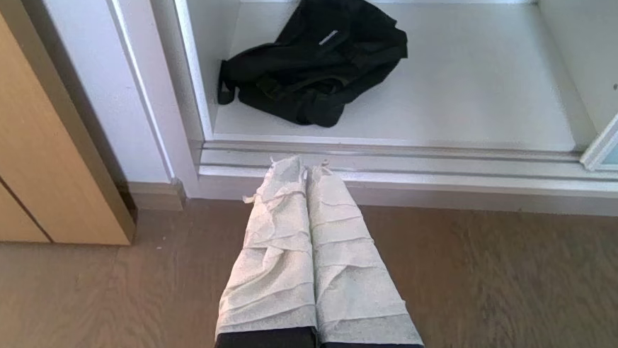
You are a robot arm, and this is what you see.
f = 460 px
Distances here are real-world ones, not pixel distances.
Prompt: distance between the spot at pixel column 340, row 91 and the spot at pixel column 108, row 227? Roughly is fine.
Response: About 506 millimeters.

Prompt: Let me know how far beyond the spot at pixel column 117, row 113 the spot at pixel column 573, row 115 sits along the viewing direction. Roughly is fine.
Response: About 289 millimeters.

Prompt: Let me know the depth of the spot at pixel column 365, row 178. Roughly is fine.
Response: About 895 millimeters.

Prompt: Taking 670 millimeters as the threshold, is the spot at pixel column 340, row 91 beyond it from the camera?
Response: Yes.

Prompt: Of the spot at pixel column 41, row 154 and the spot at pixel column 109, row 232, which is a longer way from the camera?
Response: The spot at pixel column 109, row 232.

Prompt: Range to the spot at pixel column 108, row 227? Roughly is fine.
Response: About 781 millimeters.

